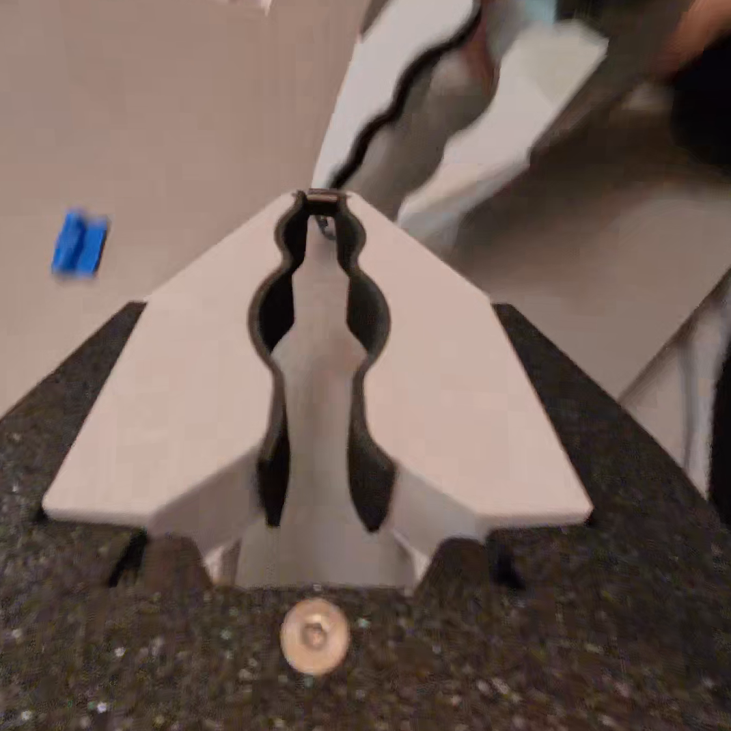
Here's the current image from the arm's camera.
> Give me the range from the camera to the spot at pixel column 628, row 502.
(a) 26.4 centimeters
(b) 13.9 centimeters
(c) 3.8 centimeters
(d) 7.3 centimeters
d
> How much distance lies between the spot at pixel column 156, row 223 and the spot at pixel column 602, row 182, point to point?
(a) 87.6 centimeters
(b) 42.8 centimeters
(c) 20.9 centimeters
c
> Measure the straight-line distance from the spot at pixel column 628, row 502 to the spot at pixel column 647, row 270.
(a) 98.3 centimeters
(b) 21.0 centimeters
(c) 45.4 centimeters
b
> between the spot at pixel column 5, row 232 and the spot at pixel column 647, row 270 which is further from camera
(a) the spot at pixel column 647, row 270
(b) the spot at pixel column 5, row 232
a
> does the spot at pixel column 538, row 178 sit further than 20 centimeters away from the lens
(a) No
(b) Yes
b
